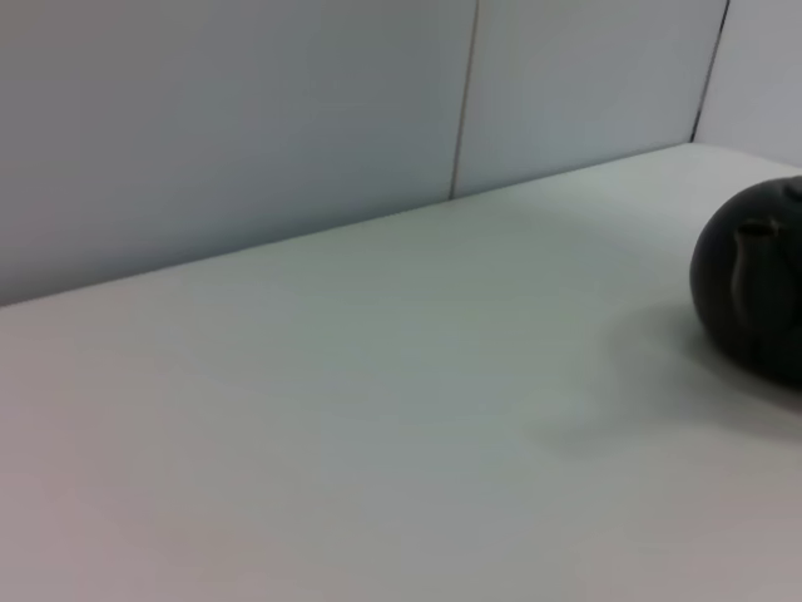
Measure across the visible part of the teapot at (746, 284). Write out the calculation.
True size ~ 8.9 cm
Edge pixels: (746, 190), (746, 366)
Size in the image = 366 - 190 = 176 px
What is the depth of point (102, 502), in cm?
26.5
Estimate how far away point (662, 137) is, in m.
0.828
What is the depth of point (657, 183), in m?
0.699
